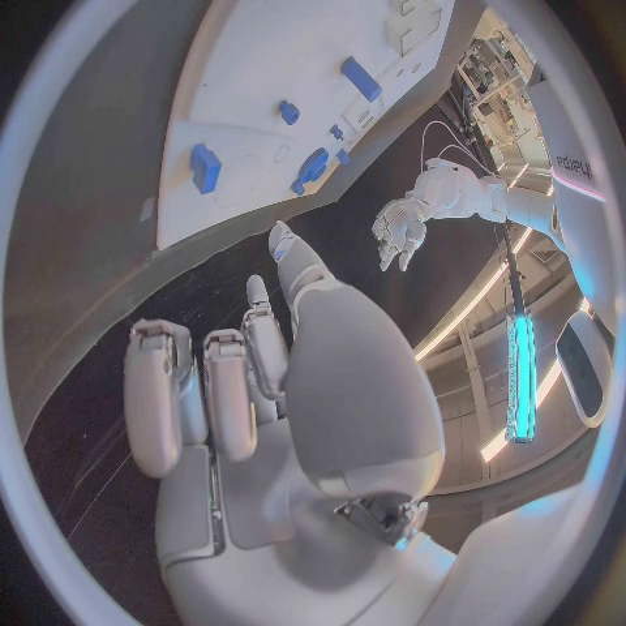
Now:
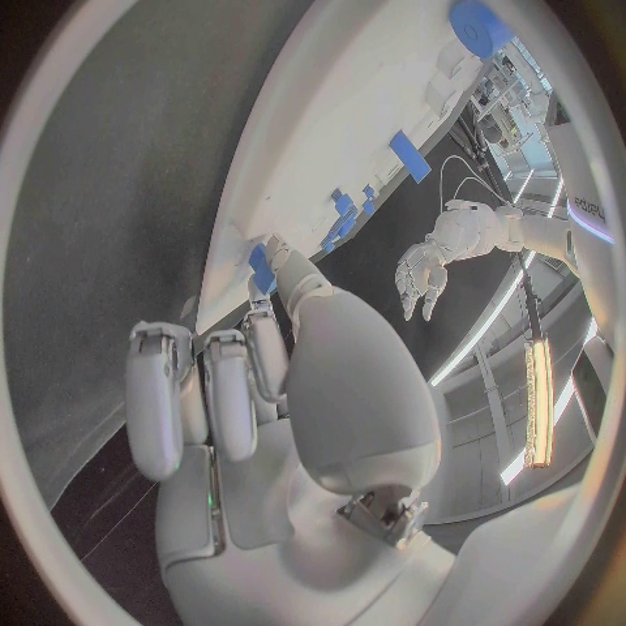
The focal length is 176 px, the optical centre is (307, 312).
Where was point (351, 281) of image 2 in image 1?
[333, 248]
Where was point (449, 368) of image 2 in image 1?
[432, 345]
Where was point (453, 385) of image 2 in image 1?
[436, 362]
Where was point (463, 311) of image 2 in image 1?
[446, 286]
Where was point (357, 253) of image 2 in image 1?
[340, 221]
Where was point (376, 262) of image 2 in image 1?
[359, 231]
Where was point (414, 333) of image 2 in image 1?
[396, 304]
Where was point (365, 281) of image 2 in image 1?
[348, 249]
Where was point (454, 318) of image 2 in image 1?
[437, 293]
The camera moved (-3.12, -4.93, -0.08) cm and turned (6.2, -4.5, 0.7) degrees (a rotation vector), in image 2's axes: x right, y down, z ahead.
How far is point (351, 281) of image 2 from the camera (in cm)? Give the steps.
Match in image 1: (333, 248)
Lens distortion: too large to triangulate
Depth by eye ≈ 111.7 cm
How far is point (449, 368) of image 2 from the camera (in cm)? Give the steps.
Match in image 1: (432, 345)
Lens distortion: too large to triangulate
Depth by eye ≈ 202.5 cm
